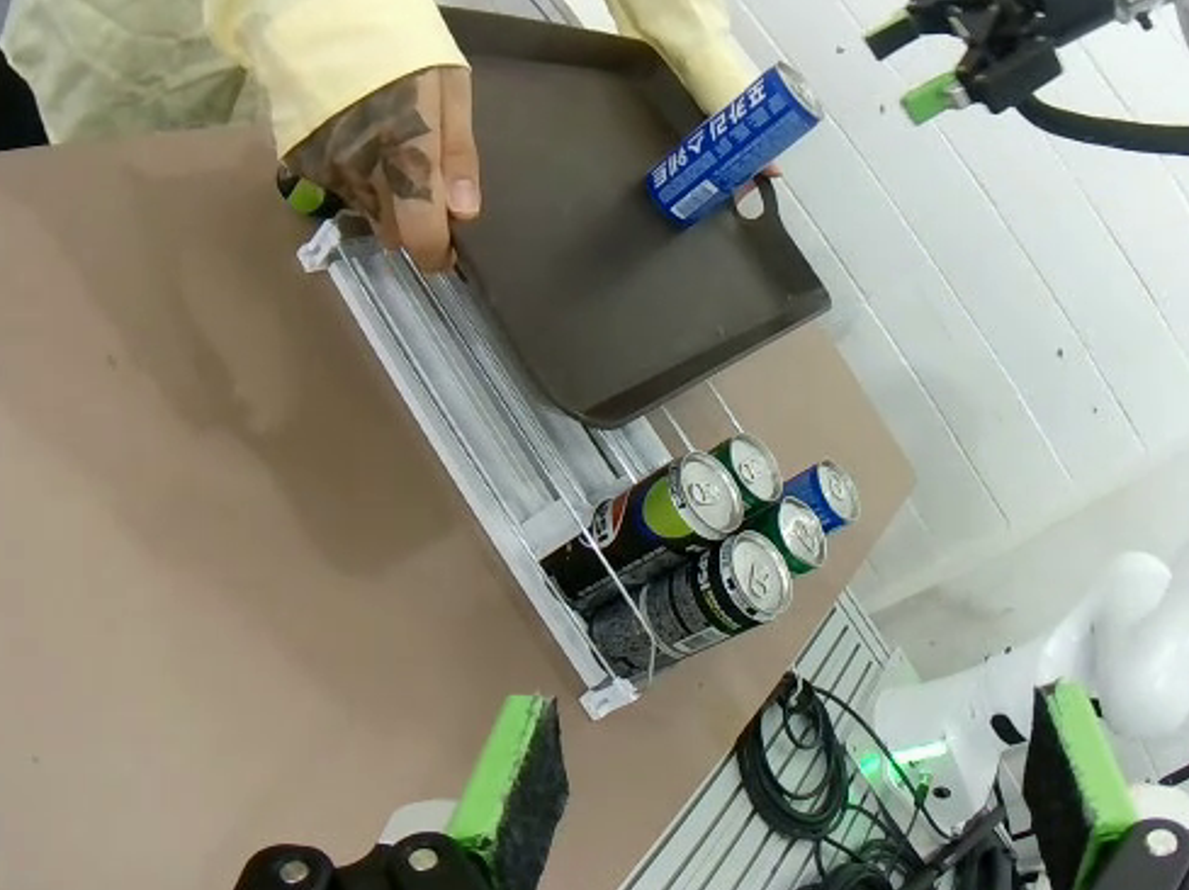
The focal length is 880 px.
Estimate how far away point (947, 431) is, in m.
2.069
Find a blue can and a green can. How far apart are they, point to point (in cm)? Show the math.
Blue can: at (740, 142), depth ≈ 58.3 cm
Green can: at (793, 526), depth ≈ 57.2 cm
Gap in the image plane ≈ 26.3 cm
Depth gap = 58.3 - 57.2 = 1.1 cm
Straight-line distance = √(gap in the image plane² + depth gap²) = √(26.3² + 1.1²) = 26.3 cm
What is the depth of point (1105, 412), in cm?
185.5
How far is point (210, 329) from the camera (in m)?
0.487
